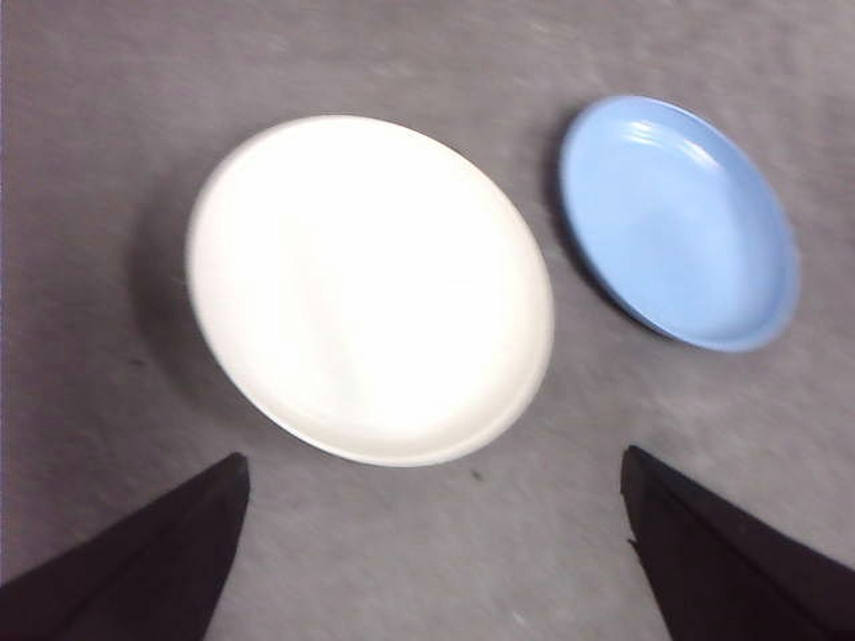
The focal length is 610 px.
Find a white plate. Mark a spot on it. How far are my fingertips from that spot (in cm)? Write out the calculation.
Where the fingertips would meet: pixel (442, 467), depth ≈ 12.3 cm
White plate: pixel (372, 297), depth ≈ 35.2 cm
Ahead = object depth − fingertip depth = 35.2 − 12.3 = 22.9 cm
Right of the fingertips ≈ -3.9 cm
Down from the fingertips ≈ -4.4 cm
Distance = √(ahead² + right² + down²) = √(22.9² + (-3.9)² + (-4.4)²) = 23.6 cm
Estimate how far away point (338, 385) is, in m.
0.324
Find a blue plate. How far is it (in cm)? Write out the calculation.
Pixel: (677, 223)
Edge pixels: (583, 111), (772, 338)
Size in the image = √((772 − 583)² + (338 − 111)²) = 295 px
Physical size ≈ 21.0 cm
Depth = focal length × physical size / size in the image = 610 × 21.0 / 295 = 43.4 cm
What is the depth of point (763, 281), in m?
0.463
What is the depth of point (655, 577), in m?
0.106
